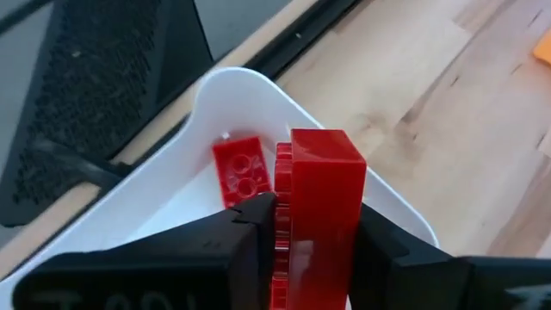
<question>Estimate depth: pixel (493,13). Answer in cm. Return JSON.</question>
<answer>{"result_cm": 25.4}</answer>
<question>Estimate depth: pixel (226,164). Answer in cm. Return JSON.</question>
<answer>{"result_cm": 18.4}</answer>
<question>Estimate depth: pixel (63,57). Answer in cm. Return JSON.</question>
<answer>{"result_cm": 55.7}</answer>
<question>Estimate depth: pixel (195,153). Answer in cm. Return JSON.</question>
<answer>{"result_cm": 18.0}</answer>
